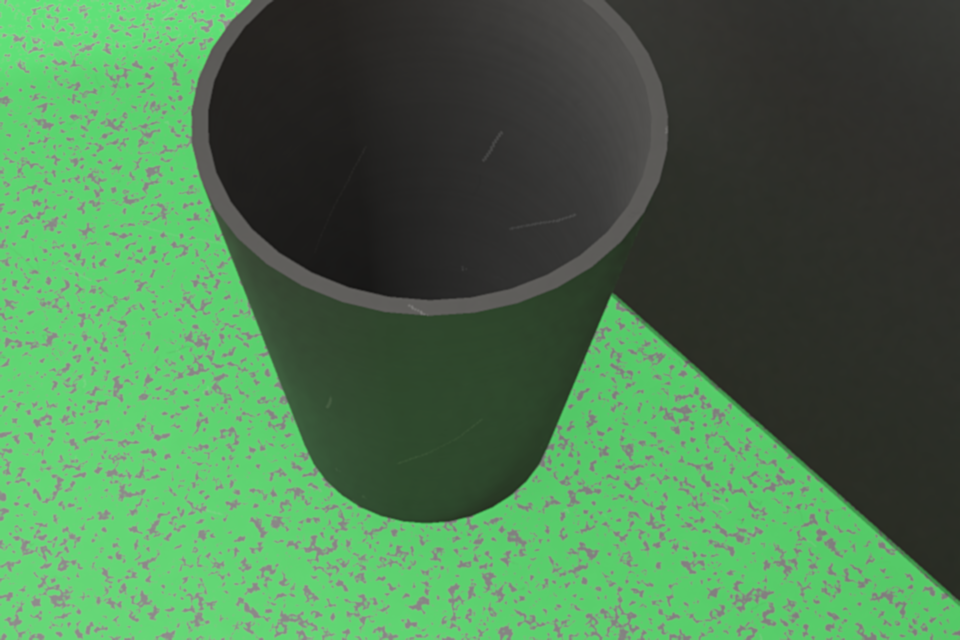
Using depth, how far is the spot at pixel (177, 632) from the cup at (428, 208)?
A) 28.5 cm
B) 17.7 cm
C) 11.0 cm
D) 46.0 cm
C
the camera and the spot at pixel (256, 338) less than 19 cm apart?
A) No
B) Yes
A
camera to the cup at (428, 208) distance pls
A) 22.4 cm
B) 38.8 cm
B
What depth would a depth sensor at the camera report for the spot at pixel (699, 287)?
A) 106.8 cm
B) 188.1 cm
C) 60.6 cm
C
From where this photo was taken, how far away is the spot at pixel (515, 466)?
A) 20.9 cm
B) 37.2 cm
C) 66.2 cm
B
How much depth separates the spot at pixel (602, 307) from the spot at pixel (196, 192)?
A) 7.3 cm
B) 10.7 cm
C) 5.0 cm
B
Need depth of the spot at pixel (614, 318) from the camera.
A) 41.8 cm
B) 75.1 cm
A
